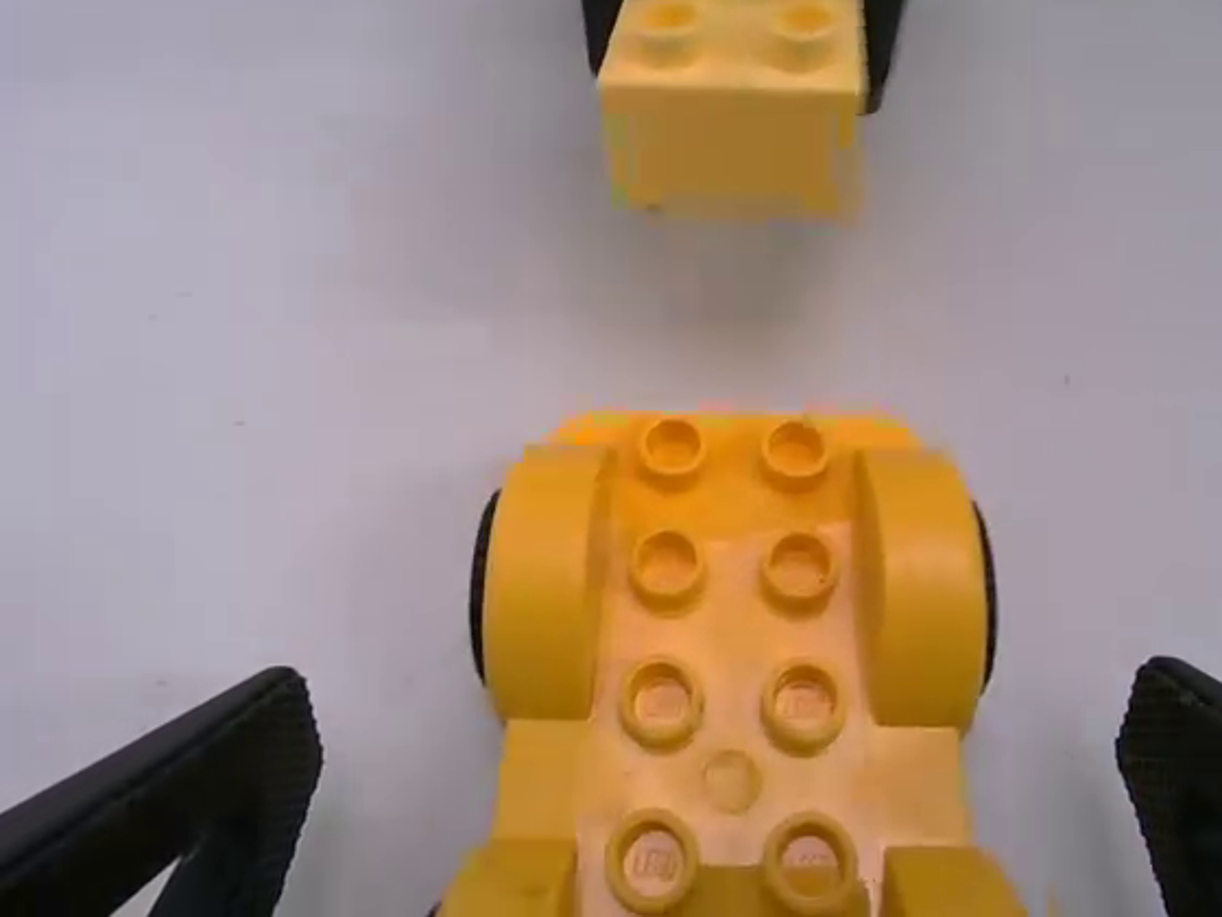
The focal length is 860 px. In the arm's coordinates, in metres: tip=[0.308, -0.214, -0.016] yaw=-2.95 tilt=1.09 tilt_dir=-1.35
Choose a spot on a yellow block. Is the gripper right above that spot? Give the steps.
Yellow block: at (729, 86)
Spot straight below the gripper: (721, 710)
Offset right in the picture ≈ 0.004 m
Offset up in the picture ≈ 0.060 m
Picture right, in the arm's axes = (cos(yaw), sin(yaw)) = (cos(-2.95), sin(-2.95)) = (-0.982, -0.190)
Picture up, in the arm's axes = (-sin(yaw), cos(yaw)) = (0.190, -0.982)
Move = offset right × picture right + offset up × picture up = 0.004 × (-0.982, -0.190) + 0.060 × (0.190, -0.982) = (0.007, -0.060) m
Target = tip + move = (0.308, -0.214) + (0.007, -0.060) = (0.315, -0.274) m
Distance to move = √(0.007² + (-0.060)²) = 0.060 m
Lined up (within 0.02 m)? 0.060 ≥ 0.02, so no
